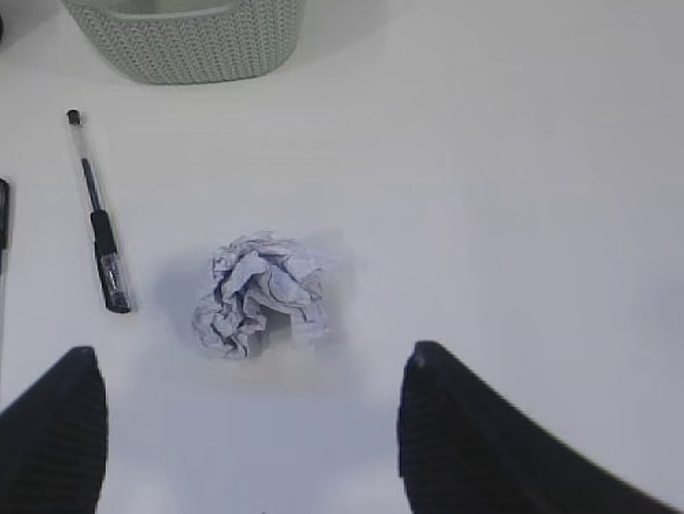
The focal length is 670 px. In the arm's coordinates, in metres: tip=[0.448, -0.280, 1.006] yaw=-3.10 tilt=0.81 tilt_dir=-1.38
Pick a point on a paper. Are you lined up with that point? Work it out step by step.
Paper: pixel (263, 294)
Spot straight below the gripper: (310, 441)
Offset right in the image ≈ -0.019 m
Offset up in the image ≈ 0.067 m
Image right, in the arm's axes = (cos(yaw), sin(yaw)) = (cos(-3.10), sin(-3.10)) = (-0.999, -0.042)
Image up, in the arm's axes = (-sin(yaw), cos(yaw)) = (0.042, -0.999)
Move = offset right × image right + offset up × image up = -0.019 × (-0.999, -0.042) + 0.067 × (0.042, -0.999) = (0.022, -0.066) m
New position = tip + move = (0.448, -0.280) + (0.022, -0.066) = (0.470, -0.346) m
Length of the move = √(0.022² + (-0.066)²) = 0.070 m
Lined up (within 0.02 m)? 0.070 ≥ 0.02, so no
